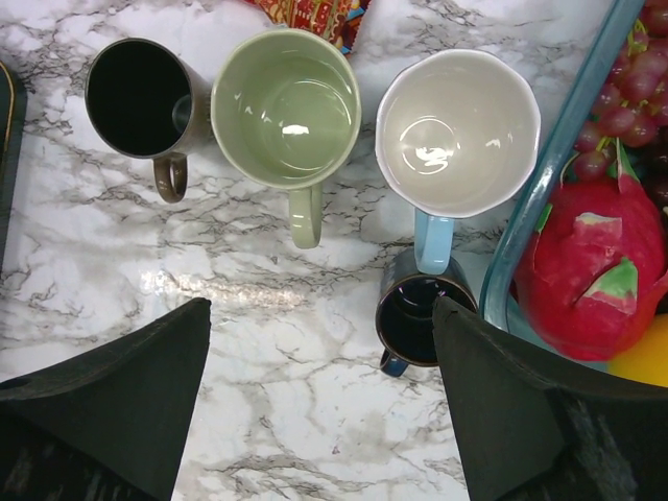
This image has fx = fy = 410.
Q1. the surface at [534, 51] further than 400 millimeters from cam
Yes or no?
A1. No

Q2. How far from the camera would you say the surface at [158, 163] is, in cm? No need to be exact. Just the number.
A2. 25

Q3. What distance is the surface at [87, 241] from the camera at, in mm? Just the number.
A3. 349

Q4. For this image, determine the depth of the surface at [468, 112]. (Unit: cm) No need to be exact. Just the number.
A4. 25

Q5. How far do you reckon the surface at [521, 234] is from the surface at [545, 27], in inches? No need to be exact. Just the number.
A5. 7

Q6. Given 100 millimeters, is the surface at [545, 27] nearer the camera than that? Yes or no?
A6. No

